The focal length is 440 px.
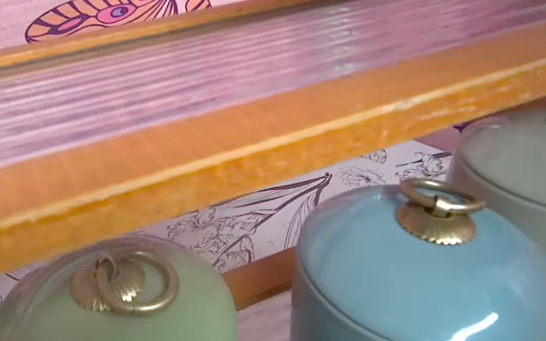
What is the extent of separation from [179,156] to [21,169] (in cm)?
2.8

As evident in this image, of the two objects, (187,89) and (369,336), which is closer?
(187,89)

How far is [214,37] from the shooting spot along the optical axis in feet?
0.472

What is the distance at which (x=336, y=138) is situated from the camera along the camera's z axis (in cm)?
8.8

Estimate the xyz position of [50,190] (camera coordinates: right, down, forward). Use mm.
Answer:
(-36, 3, 65)

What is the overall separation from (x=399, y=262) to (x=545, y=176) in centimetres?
8.4

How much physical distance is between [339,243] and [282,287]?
0.334ft

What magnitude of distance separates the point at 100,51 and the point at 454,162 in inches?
6.32

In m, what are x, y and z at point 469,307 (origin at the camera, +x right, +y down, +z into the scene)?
(0.052, 0.036, 0.138)

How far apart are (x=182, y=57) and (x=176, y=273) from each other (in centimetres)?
6.0

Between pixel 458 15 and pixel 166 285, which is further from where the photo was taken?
pixel 458 15

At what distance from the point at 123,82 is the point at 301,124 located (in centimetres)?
5.5

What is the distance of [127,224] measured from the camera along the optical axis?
0.069 meters

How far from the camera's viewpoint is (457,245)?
14.8 centimetres

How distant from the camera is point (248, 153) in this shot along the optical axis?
78 mm

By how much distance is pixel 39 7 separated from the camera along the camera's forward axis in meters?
0.423

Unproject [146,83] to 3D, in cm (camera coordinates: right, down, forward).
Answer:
(-3.4, -2.2, 11.3)

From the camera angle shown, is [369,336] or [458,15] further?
[458,15]

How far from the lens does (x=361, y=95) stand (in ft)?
0.322

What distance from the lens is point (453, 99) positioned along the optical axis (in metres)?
0.103

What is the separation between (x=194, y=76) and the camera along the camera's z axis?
118mm

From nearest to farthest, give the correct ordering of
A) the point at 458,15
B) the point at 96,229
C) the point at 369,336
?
1. the point at 96,229
2. the point at 369,336
3. the point at 458,15

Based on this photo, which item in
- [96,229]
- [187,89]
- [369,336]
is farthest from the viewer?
[369,336]
